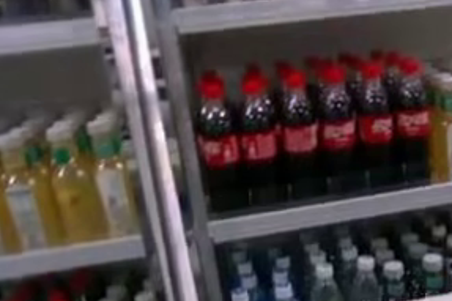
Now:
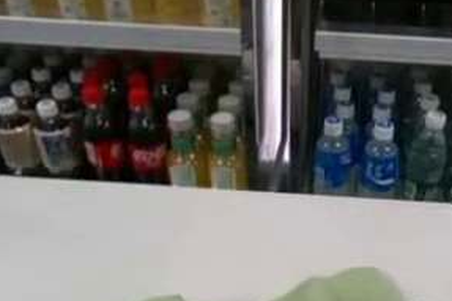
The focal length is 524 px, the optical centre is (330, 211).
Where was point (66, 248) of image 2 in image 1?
out of view
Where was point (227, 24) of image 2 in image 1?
[130, 233]
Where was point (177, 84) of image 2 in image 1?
[94, 293]
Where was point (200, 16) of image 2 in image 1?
[106, 231]
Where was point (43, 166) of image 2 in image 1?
out of view
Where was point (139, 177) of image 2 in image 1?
out of view
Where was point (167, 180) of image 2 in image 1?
out of view
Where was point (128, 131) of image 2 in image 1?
out of view
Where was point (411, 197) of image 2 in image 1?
out of view
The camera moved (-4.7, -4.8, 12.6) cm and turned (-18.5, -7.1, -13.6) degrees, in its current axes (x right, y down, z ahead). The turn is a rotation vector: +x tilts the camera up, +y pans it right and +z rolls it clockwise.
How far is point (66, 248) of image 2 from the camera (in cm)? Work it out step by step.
Match in image 1: out of view, so can't triangulate
Depth: about 25.7 cm
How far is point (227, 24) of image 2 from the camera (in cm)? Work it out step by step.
Match in image 1: (130, 233)
Lens distortion: small
Without the rotation = (130, 233) rotated by (18.5, 7.1, 13.6) degrees = (214, 22)
Parallax in x = 214 - 227 = -13 px
Pixels from centre = 214 - 330 = -116 px
Depth = (focal length * move right - pixels from centre * move ahead) / parallax = (524 * (-4.7) - (-116) * 12.6) / (-13) = (-2462.8 - (-1461.6)) / (-13) = -1001.2 / (-13) = 77.0 cm
